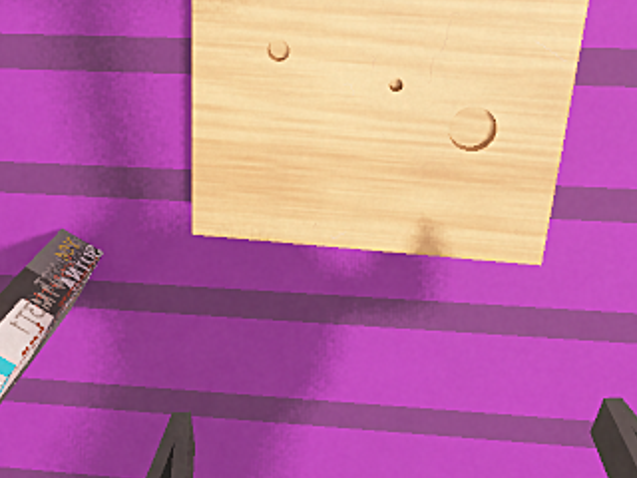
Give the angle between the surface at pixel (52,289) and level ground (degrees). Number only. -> 90
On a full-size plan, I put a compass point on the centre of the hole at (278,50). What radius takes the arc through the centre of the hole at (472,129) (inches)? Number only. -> 2.4
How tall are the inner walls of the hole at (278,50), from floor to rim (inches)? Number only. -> 0.2
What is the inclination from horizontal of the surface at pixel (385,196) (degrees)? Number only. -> 0
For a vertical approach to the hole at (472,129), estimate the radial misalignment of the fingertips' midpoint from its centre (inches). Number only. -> 1.3
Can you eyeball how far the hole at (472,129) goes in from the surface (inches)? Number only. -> 0.2
